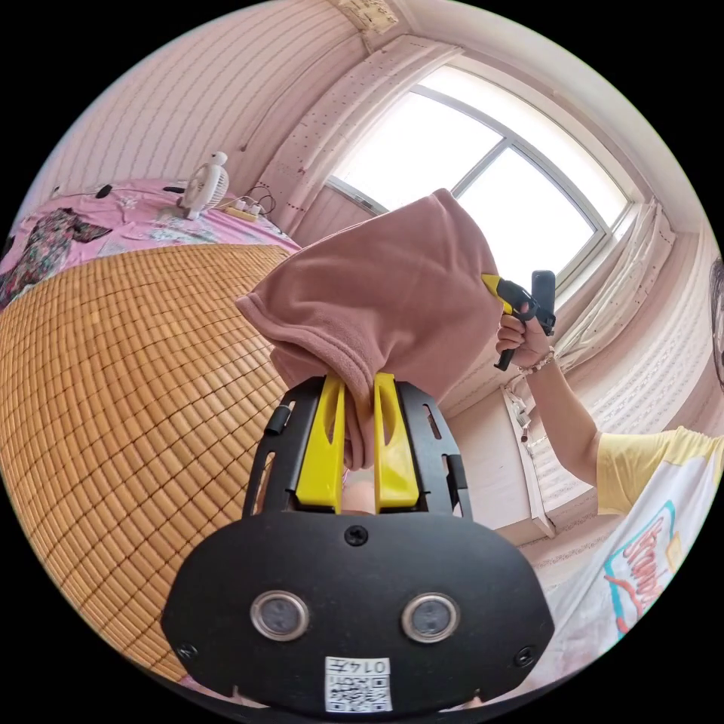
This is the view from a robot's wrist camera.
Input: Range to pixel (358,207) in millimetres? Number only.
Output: 1654
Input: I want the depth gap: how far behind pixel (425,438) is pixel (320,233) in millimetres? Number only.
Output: 1793
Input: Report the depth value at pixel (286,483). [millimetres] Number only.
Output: 62
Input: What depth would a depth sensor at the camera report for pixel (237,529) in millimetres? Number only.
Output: 42
